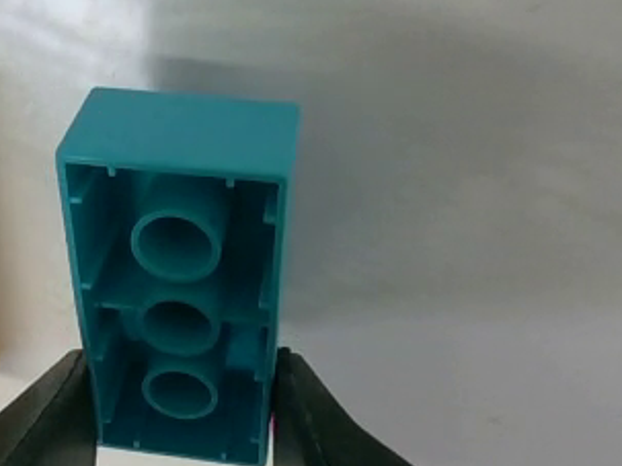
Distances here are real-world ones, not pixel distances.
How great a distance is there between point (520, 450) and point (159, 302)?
0.326ft

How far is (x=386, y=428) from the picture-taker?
181 mm

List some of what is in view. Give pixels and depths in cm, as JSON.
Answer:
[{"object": "cyan brick", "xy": [177, 265], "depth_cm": 11.6}]

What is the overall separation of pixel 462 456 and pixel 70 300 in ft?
0.308

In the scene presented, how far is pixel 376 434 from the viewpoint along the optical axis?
0.597ft

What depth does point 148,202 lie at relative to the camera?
11.0 cm

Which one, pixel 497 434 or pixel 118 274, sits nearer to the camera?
pixel 118 274

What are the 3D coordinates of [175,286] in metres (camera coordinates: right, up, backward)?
(-0.021, -0.008, -0.121)

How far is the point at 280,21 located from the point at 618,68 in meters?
0.052

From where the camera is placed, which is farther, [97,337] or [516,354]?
[516,354]

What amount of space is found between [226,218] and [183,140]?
0.043 feet

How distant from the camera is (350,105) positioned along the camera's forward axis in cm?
13.6

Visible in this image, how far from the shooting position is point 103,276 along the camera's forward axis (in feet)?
0.401

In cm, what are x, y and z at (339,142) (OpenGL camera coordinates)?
(0.5, 1.5, -14.0)

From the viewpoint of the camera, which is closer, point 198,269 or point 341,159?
point 198,269

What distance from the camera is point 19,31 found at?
132 mm

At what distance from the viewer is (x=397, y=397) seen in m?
0.175

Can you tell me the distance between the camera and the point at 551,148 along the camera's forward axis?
0.452 ft
